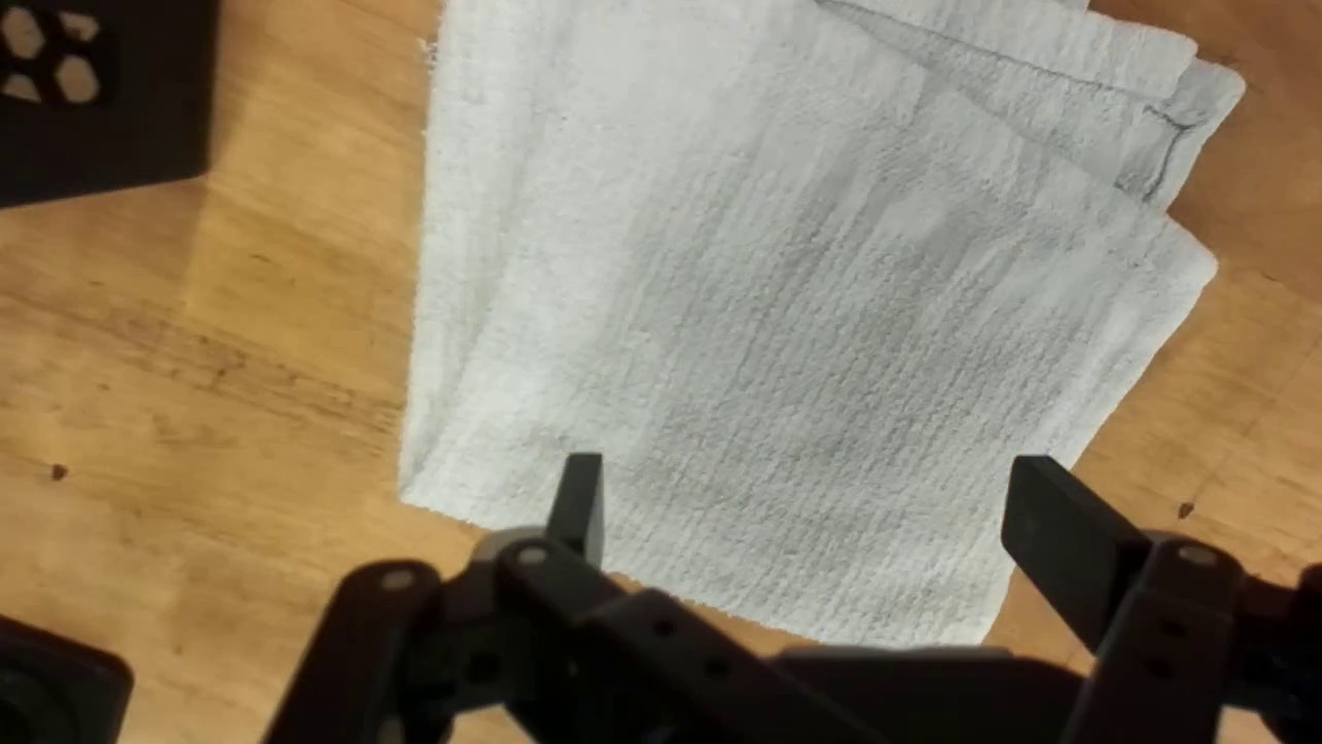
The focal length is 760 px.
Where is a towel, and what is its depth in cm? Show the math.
Pixel: (764, 301)
Edge pixels: (420, 277), (1167, 338)
Apparent span = √((1167 − 420)² + (338 − 277)²) = 749 px
Actual span ≈ 23.9 cm
Depth = focal length × actual span / apparent span = 760 × 23.9 / 749 = 24.3 cm
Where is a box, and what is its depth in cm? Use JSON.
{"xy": [135, 128], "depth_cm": 19.7}
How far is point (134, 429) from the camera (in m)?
0.260
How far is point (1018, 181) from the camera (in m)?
0.225
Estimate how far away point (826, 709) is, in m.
0.076
